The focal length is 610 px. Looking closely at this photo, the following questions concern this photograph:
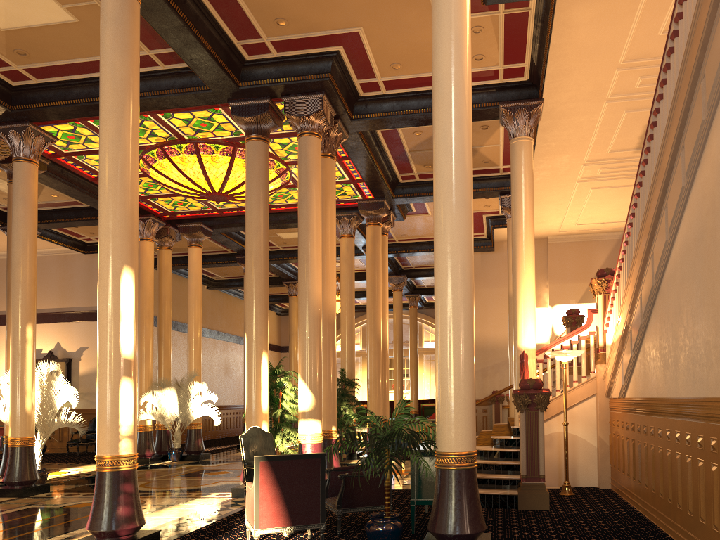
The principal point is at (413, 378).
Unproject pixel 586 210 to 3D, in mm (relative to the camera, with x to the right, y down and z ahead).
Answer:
(4678, -4485, 16289)

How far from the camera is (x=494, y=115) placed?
9791 millimetres

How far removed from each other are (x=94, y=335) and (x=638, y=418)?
55.6 ft

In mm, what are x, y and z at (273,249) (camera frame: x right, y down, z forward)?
(-4294, -4070, 19187)

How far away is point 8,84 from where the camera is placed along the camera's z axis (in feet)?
29.7

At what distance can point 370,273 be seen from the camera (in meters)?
13.8

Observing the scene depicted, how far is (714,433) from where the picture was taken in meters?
4.66

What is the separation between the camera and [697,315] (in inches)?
199

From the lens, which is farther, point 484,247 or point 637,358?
point 484,247

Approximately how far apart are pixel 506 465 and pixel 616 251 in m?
12.4

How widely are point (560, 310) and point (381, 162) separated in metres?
8.75

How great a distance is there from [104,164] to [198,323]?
9.86 meters

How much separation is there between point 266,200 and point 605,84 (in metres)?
5.63

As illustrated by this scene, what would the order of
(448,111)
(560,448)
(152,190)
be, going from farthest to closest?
(152,190), (560,448), (448,111)

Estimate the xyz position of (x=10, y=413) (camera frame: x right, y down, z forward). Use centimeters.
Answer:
(-626, 55, 965)

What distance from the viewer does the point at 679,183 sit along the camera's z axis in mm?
5398

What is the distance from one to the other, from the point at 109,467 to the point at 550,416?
20.2 ft

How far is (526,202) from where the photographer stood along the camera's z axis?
30.8 ft

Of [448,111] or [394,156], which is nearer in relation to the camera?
[448,111]

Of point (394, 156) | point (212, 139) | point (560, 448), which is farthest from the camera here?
point (394, 156)

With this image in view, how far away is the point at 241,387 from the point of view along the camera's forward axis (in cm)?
2700

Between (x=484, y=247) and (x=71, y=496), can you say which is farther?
(x=484, y=247)

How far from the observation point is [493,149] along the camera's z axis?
11.9m
